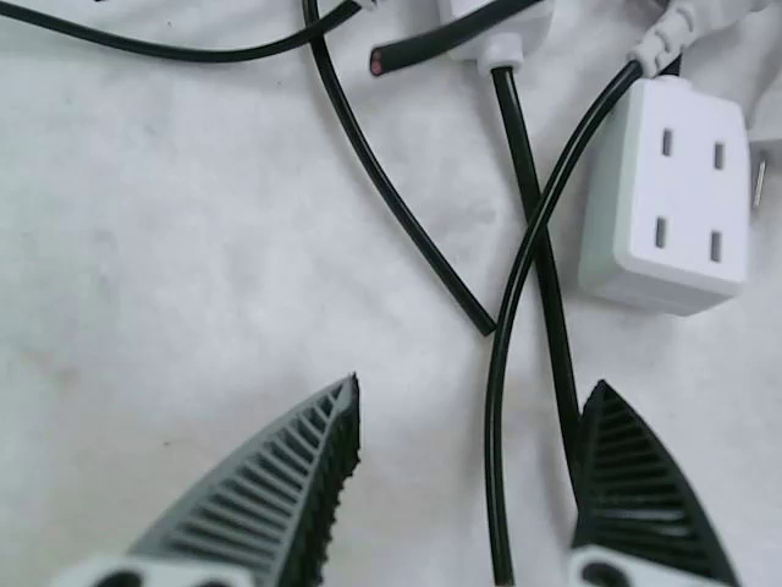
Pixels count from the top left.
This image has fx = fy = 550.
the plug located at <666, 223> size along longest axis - 2 inches
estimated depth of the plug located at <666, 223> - 4 inches
